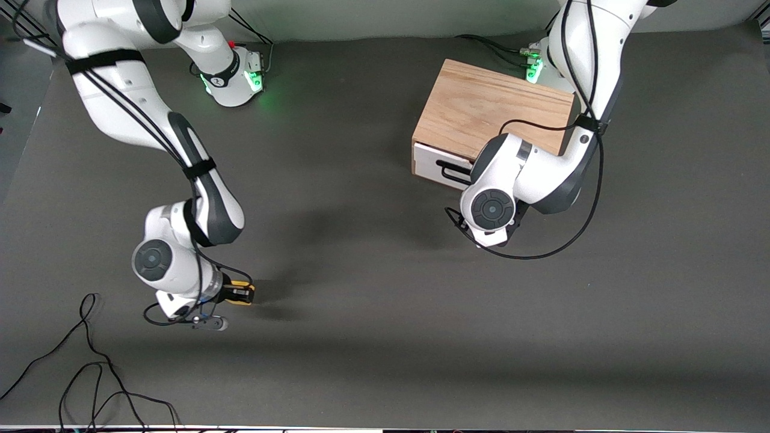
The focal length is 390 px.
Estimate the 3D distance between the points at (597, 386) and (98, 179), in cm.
150.3
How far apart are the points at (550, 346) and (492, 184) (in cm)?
55.6
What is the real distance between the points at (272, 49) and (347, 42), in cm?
25.5
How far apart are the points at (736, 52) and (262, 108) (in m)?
1.545
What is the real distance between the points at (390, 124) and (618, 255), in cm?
73.8
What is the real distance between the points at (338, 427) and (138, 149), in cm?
101.7
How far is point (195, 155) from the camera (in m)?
0.691
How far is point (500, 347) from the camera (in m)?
0.979
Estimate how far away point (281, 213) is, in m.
1.131
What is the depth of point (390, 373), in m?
0.970
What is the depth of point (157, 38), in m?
0.700
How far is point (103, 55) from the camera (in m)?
0.602
